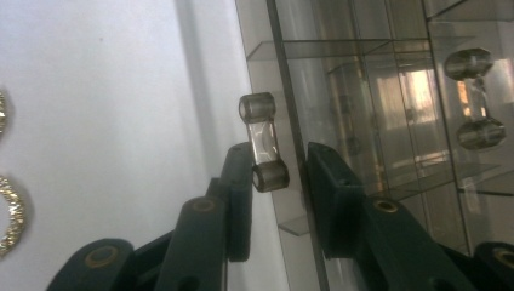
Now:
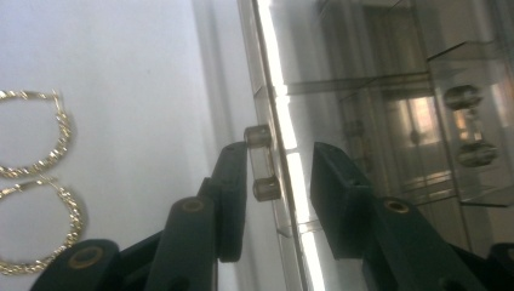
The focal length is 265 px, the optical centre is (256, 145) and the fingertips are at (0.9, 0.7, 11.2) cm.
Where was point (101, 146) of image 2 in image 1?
[46, 126]
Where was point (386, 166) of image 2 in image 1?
[376, 147]
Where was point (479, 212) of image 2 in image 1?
[477, 199]
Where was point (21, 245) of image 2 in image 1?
out of view
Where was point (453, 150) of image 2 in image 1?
[453, 130]
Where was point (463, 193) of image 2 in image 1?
[461, 177]
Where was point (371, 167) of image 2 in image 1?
[360, 149]
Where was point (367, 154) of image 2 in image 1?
[356, 134]
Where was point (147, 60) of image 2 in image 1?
[99, 25]
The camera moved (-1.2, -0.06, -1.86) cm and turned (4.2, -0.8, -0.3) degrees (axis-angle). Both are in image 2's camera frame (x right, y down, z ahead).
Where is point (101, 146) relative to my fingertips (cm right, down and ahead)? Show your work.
Same point in image 1: (46, 126)
Lens distortion: small
Without the rotation = (46, 126) rotated by (-4.2, 0.8, 0.3) degrees = (53, 144)
Parallax in x = 53 − 101 = -48 px
Pixels from centre = 53 − 256 = -203 px
Depth = (focal length × move right − pixels from centre × move ahead) / parallax = (265 × (-1.2) − (-203) × (-1.86)) / (-48) = (-318 − 377.58) / (-48) = -695.58 / (-48) = 14.5 cm
Right of the camera = (x − centre x) × depth / focal length = (101 − 256) × 14.5 / 265 = -8.5 cm
Down from the camera = (y − centre y) × depth / focal length = (146 − 145) × 14.5 / 265 = 0.1 cm
From the fingertips = (right, down, depth) − fingertips = (-8.5, 0.1, 14.5) − (0.9, 0.7, 11.2) = (-9.4, -0.6, 3.3) cm
Would closing now pinch that exact spot? no
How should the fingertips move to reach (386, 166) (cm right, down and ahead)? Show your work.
Same point in image 1: (376, 147)
Lens distortion: small
Without the rotation = (376, 147) rotated by (-4.2, 0.8, 0.3) degrees = (381, 167)
Parallax in x = 381 − 386 = -5 px, too small to triangulate
Depth by eye ≈ 16.3 cm
Right of the camera = (x − centre x) × depth / focal length = (386 − 256) × 16.3 / 265 = 8.0 cm
Down from the camera = (y − centre y) × depth / focal length = (166 − 145) × 16.3 / 265 = 1.3 cm
From the fingertips = (right, down, depth) − fingertips = (8.0, 1.3, 16.3) − (0.9, 0.7, 11.2) = (7.1, 0.6, 5.1) cm
Would closing now pinch that exact spot? no
